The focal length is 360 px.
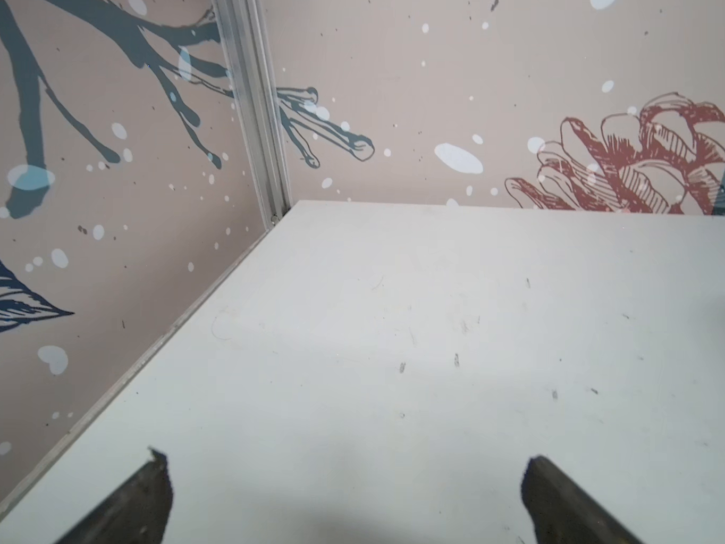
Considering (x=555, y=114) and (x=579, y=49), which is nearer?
(x=579, y=49)

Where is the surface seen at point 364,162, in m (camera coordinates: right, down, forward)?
(0.001, -0.140, 0.492)

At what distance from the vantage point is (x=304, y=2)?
410 mm

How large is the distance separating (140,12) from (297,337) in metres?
0.32

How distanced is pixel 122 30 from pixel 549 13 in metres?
0.41

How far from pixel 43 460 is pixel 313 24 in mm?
481

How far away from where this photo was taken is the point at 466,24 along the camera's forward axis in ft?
1.28

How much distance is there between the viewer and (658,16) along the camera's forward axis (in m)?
0.36

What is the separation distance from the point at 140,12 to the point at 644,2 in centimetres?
47.5

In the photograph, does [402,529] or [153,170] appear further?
[153,170]

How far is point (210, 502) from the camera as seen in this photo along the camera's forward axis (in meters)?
0.20

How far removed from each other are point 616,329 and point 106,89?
0.46 metres

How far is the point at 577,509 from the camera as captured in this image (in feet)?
0.25

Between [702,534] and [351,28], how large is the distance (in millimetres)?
478

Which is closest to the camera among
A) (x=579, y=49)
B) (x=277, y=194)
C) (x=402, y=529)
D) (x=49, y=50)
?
(x=402, y=529)

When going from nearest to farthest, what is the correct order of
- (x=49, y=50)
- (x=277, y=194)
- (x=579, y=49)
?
(x=49, y=50), (x=579, y=49), (x=277, y=194)

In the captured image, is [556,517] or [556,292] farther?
[556,292]

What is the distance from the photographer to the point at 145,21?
1.084ft

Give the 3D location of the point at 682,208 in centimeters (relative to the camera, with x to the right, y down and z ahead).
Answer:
(36.1, -6.7, 42.8)

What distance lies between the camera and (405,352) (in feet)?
0.91

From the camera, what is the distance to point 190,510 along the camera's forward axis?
193mm

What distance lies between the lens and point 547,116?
0.42 meters

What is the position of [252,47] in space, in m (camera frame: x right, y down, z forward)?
(-0.137, -0.259, 0.433)
